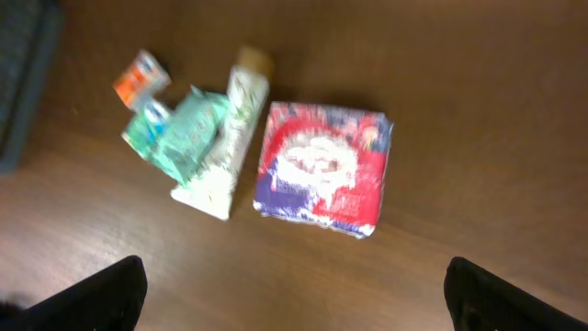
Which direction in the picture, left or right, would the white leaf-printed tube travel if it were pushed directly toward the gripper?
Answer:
right
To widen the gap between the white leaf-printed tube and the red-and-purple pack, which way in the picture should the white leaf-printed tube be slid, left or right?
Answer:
left
